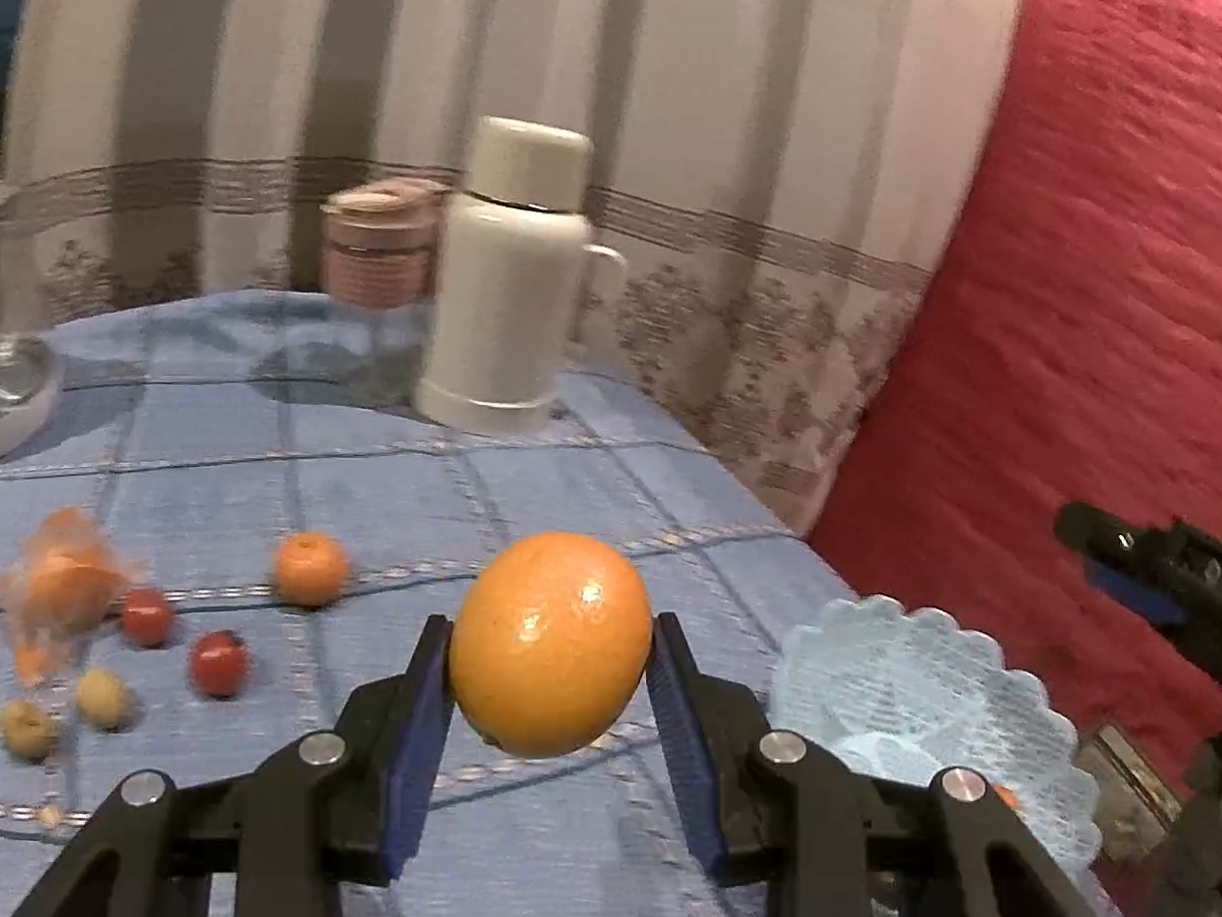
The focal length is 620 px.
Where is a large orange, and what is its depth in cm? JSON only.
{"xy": [555, 623], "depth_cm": 10.3}
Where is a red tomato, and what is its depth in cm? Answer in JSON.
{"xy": [215, 654], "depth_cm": 24.0}
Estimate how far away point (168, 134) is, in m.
0.46
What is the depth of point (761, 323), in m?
0.84
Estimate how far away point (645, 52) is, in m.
0.59
